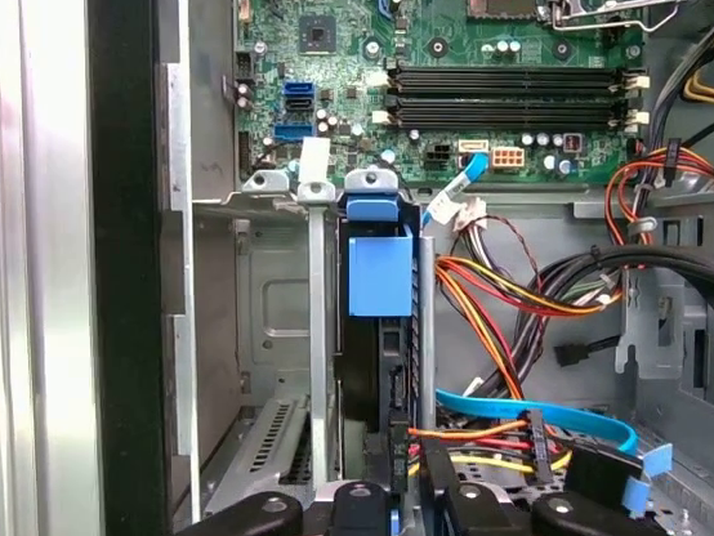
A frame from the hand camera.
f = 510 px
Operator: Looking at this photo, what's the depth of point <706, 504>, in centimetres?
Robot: about 20.1 cm
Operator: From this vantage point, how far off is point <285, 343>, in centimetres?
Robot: about 32.4 cm
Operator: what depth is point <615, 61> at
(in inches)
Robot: about 11.7 in
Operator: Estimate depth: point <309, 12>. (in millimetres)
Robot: about 296 mm
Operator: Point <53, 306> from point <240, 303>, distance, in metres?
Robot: about 0.120 m
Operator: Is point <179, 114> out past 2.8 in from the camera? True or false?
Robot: true
